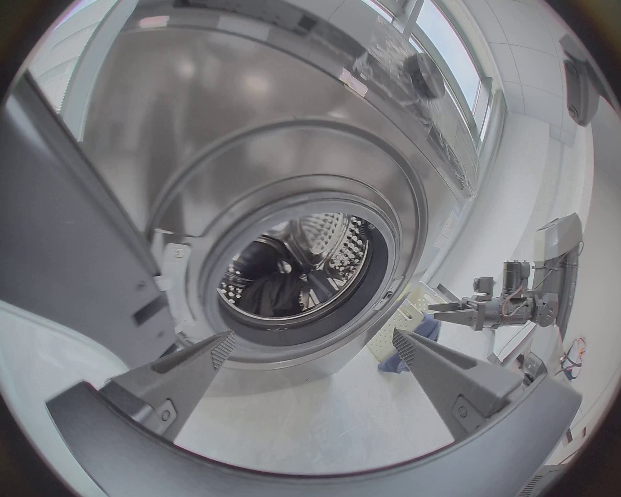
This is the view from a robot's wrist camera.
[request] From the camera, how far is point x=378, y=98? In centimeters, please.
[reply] 11.7 centimeters from the camera.
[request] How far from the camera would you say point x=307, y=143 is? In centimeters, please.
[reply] Depth: 13.1 centimeters.
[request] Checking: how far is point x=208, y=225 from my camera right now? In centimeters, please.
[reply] About 13.9 centimeters.
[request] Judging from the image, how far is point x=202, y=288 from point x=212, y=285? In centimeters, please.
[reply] Approximately 1.3 centimeters.
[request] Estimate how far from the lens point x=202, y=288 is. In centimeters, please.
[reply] It's roughly 16.7 centimeters from the lens.
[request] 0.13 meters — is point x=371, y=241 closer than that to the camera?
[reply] No
